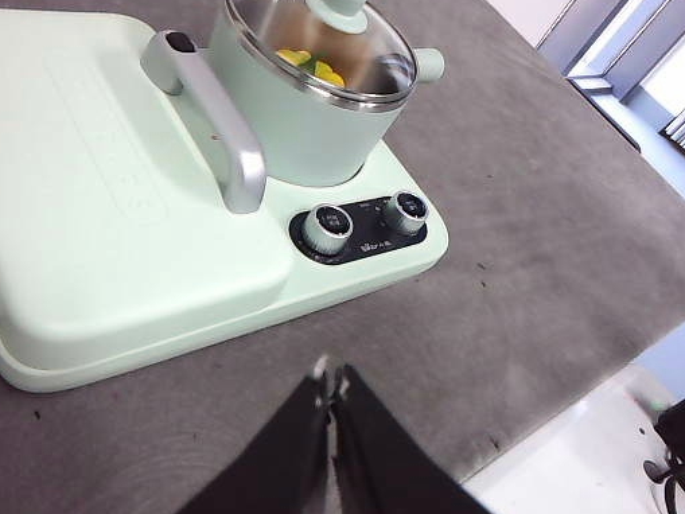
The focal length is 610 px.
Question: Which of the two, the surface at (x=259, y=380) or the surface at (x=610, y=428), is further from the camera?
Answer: surface at (x=610, y=428)

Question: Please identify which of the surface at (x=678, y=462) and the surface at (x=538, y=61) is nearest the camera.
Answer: surface at (x=678, y=462)

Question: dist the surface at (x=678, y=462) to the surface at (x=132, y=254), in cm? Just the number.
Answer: 48.7

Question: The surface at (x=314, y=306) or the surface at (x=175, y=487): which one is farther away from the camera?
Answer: surface at (x=314, y=306)

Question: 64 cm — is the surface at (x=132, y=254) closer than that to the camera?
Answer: yes

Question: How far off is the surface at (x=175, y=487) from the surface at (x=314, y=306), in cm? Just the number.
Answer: 14.2

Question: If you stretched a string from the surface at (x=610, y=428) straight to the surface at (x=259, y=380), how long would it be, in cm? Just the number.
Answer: 32.0

